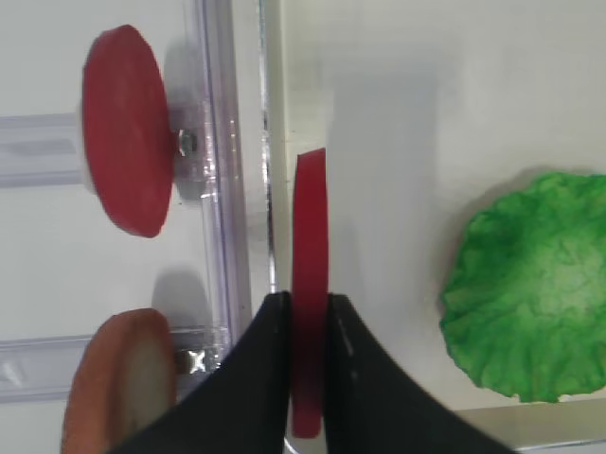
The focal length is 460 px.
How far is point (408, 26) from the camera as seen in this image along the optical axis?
8.77 inches

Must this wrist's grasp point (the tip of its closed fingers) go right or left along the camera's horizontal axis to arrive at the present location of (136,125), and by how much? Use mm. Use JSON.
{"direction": "left", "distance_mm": 62}

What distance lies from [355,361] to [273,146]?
0.160 m

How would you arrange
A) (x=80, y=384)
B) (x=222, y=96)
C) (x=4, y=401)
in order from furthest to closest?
(x=4, y=401) → (x=222, y=96) → (x=80, y=384)

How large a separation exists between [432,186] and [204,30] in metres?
0.135

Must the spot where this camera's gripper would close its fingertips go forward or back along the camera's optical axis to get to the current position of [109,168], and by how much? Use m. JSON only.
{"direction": "forward", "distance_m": 0.031}

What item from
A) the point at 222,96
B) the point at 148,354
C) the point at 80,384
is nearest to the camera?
the point at 80,384

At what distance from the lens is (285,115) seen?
0.229 meters

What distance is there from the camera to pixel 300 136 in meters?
0.231

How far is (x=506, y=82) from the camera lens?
228mm

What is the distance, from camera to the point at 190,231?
0.785ft

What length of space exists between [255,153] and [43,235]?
115 mm

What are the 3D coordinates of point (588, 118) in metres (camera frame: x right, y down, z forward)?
(0.141, -0.044, 0.232)

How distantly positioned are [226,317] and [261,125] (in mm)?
103

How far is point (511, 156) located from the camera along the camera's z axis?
9.28 inches

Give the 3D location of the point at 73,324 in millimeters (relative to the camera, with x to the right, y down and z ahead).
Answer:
(-120, 62, 244)

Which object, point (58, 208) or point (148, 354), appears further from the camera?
point (58, 208)

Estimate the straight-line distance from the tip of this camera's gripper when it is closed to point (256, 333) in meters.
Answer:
0.029

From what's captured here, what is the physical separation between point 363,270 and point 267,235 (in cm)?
5.4

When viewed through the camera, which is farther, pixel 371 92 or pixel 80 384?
pixel 371 92

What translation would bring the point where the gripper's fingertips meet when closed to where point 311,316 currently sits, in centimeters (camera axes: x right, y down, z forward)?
(0.1, -0.3, -1.5)

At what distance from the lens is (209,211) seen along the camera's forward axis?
238mm

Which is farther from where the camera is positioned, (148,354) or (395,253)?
(395,253)

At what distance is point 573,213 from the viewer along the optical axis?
0.725ft

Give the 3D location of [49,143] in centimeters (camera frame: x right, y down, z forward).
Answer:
(-12.4, -3.1, 22.8)

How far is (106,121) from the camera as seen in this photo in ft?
0.485

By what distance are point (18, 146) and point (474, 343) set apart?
0.245 m
